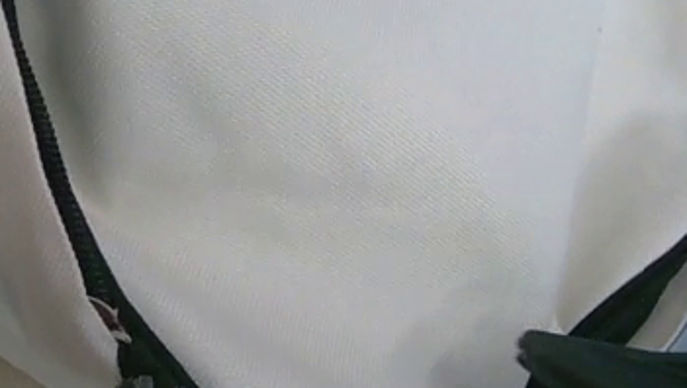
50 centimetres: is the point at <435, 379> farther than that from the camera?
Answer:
No.
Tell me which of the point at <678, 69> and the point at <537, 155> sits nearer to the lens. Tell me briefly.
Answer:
The point at <537, 155> sits closer.
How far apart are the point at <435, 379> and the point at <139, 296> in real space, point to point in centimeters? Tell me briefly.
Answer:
That's roughly 8.4 centimetres.
